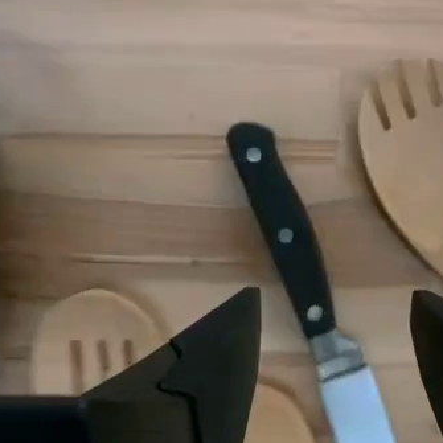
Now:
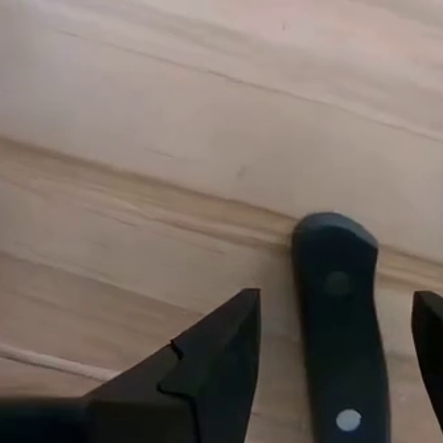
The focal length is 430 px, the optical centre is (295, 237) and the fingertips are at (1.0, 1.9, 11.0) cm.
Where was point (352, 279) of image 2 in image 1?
[262, 151]
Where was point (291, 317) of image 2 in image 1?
[242, 196]
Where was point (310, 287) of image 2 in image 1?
[242, 166]
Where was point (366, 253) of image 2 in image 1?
[268, 135]
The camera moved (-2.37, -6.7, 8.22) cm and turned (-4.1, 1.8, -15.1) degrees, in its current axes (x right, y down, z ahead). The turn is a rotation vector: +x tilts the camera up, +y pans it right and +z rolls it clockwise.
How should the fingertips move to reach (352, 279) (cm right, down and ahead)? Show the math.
Same point in image 1: (262, 151)
Lens distortion: small
Without the rotation = (262, 151) rotated by (4.1, -1.8, 15.1) degrees = (276, 111)
Disparity in y = 111 − 279 = -168 px
Pixels from centre = 111 − 237 = -126 px
Depth = (focal length × move down − pixels from centre × move ahead) ÷ disparity = (430 × (-6.7) − (-126) × 8.22) ÷ (-168) = (-2881 − (-1035.72)) ÷ (-168) = -1845.28 ÷ (-168) = 11.0 cm
Right of the camera = (x − centre x) × depth ÷ focal length = (352 − 295) × 11.0 ÷ 430 = 1.5 cm
Down from the camera = (y − centre y) × depth ÷ focal length = (279 − 237) × 11.0 ÷ 430 = 1.1 cm
From the fingertips = (right, down, depth) − fingertips = (1.5, 1.1, 11.0) − (1.0, 1.9, 11.0) = (0.5, -0.8, 0.0) cm
Would closing now pinch that exact spot? yes
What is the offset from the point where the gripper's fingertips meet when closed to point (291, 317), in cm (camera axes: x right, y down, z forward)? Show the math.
Same point in image 1: (242, 196)
Lens distortion: small
Without the rotation = (242, 196) rotated by (4.1, -1.8, 15.1) degrees = (245, 150)
Disparity in y = 150 − 317 = -167 px
Pixels from centre = 150 − 237 = -87 px
Depth = (focal length × move down − pixels from centre × move ahead) ÷ disparity = (430 × (-6.7) − (-87) × 8.22) ÷ (-167) = (-2881 − (-715.14)) ÷ (-167) = -2165.86 ÷ (-167) = 13.0 cm
Right of the camera = (x − centre x) × depth ÷ focal length = (291 − 295) × 13.0 ÷ 430 = -0.1 cm
Down from the camera = (y − centre y) × depth ÷ focal length = (317 − 237) × 13.0 ÷ 430 = 2.4 cm
From the fingertips = (right, down, depth) − fingertips = (-0.1, 2.4, 13.0) − (1.0, 1.9, 11.0) = (-1.1, 0.5, 2.0) cm
Would closing now pinch that exact spot? no
